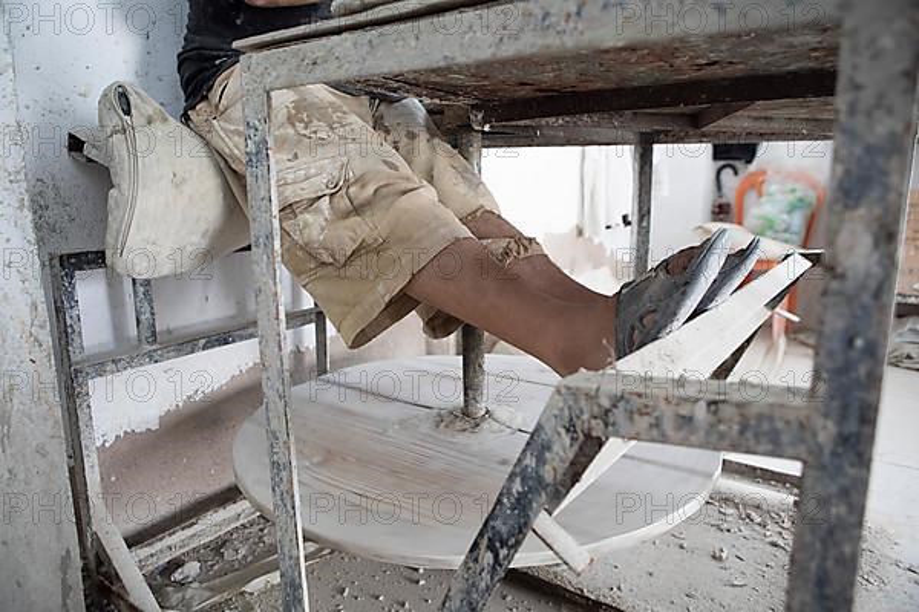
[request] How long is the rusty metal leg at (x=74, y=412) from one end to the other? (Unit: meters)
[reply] 0.59
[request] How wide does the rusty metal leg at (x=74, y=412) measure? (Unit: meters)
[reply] 0.03
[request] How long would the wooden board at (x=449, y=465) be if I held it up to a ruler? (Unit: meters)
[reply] 0.75
